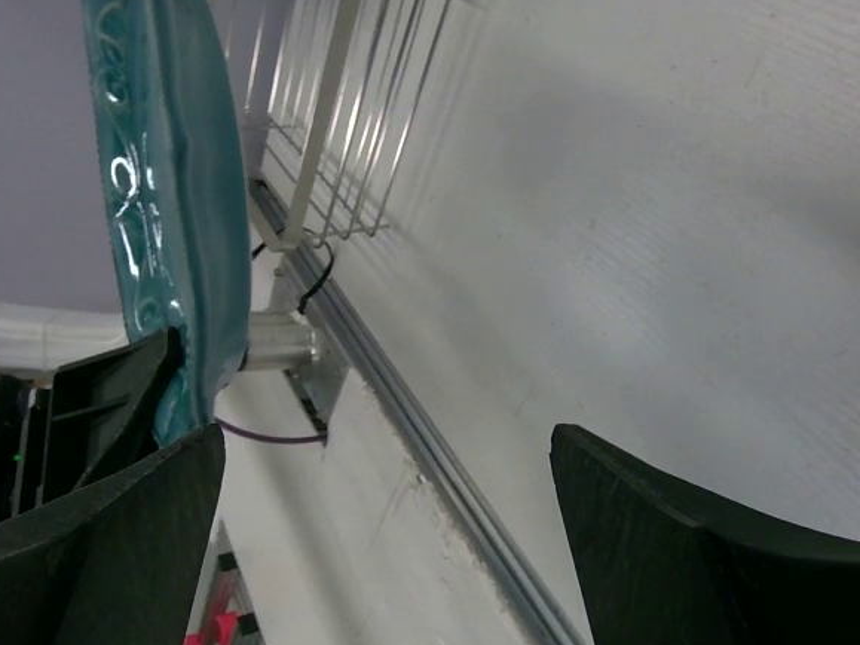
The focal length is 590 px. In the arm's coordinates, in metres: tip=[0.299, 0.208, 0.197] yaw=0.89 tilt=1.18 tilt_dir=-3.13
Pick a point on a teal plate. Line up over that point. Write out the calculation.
Teal plate: pixel (155, 164)
Where the gripper would land: (775, 382)
Gap right in the picture ≈ -0.109 m
Gap up in the picture ≈ 0.090 m
Picture right, in the arm's axes = (cos(yaw), sin(yaw)) = (cos(0.89), sin(0.89)) = (0.629, 0.777)
Picture up, in the arm's axes = (-sin(yaw), cos(yaw)) = (-0.777, 0.629)
Move = gap right × picture right + gap up × picture up = -0.109 × (0.629, 0.777) + 0.090 × (-0.777, 0.629) = (-0.138, -0.028) m
New position = tip + move = (0.299, 0.208) + (-0.138, -0.028) = (0.161, 0.180) m
Distance to move = √((-0.138)² + (-0.028)²) = 0.141 m
Lined up before the move (within 0.02 m)? 0.141 ≥ 0.02, so no
